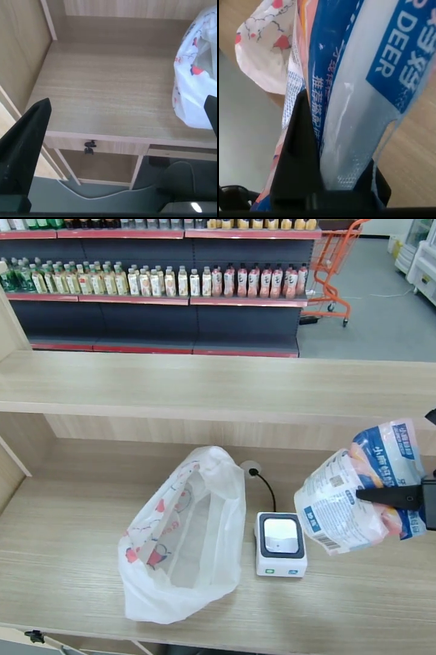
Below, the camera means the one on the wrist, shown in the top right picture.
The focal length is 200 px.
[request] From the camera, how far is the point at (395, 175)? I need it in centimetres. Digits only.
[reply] 35.0
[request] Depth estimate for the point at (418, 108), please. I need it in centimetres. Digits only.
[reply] 35.7
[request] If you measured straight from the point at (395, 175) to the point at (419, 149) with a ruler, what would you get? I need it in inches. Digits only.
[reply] 2.3
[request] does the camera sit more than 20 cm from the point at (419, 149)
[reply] yes
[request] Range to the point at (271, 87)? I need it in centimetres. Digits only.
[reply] 42.3
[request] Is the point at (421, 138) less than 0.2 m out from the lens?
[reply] no
